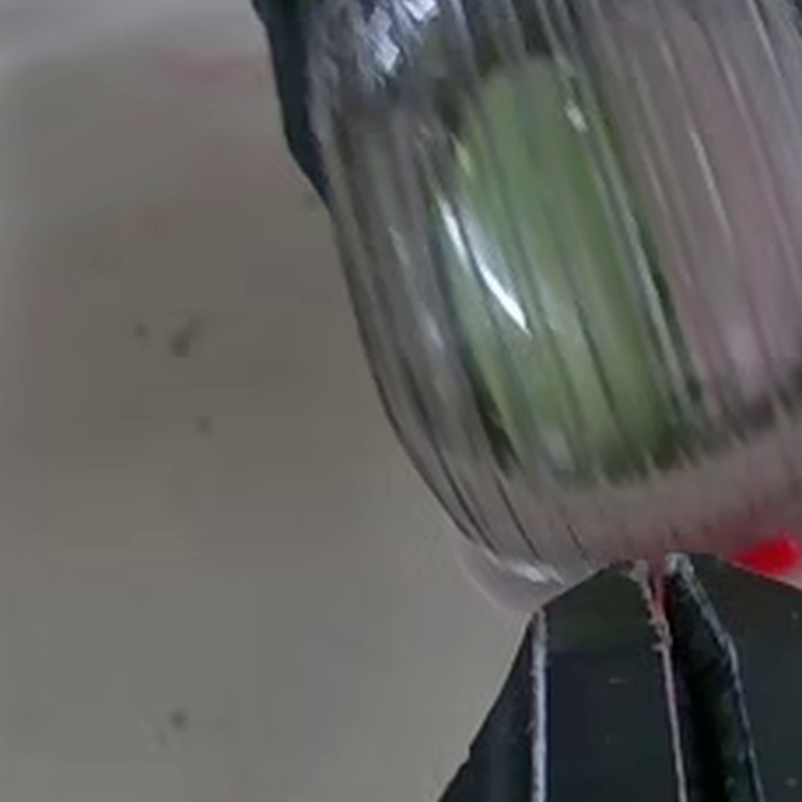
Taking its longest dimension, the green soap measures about 0.039 meters.
